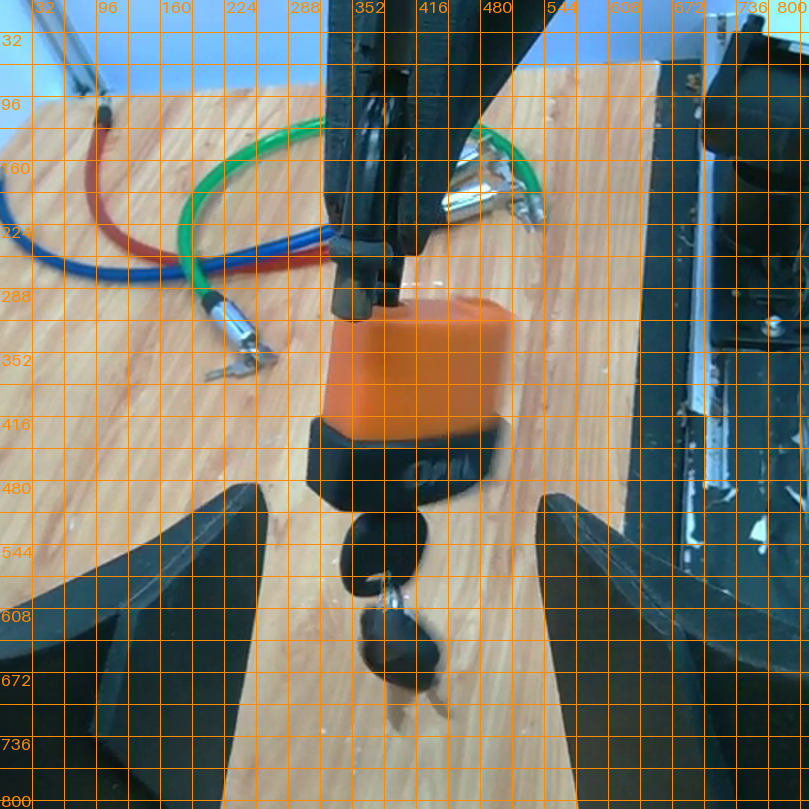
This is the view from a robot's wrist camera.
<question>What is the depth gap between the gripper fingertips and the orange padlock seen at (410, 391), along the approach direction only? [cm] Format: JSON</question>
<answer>{"result_cm": 1.4}</answer>
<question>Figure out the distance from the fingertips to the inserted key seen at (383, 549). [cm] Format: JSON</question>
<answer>{"result_cm": 1.6}</answer>
